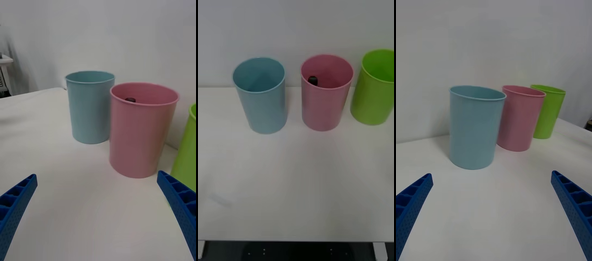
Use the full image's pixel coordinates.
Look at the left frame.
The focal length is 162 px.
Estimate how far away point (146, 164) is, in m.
0.415
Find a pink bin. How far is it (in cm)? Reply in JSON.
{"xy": [141, 132], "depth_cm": 36.0}
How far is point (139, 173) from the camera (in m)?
0.433
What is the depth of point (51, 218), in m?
0.348
